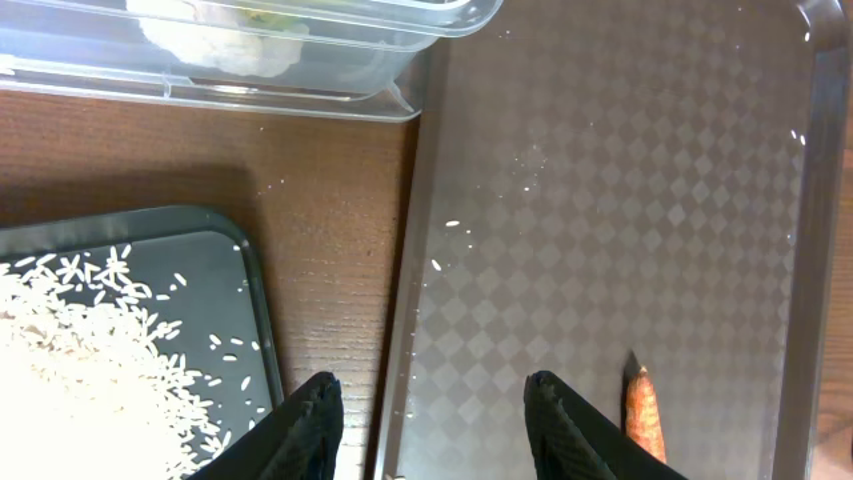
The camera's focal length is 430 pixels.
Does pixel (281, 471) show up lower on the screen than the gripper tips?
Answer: yes
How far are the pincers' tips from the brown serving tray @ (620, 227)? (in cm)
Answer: approximately 20.8 cm
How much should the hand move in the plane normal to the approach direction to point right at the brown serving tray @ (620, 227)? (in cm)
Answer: right by 11.6 cm; down by 3.6 cm
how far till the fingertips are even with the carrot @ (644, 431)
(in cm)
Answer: approximately 10.2 cm
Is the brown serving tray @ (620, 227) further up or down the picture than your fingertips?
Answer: up
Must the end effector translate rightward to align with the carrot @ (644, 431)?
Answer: yes
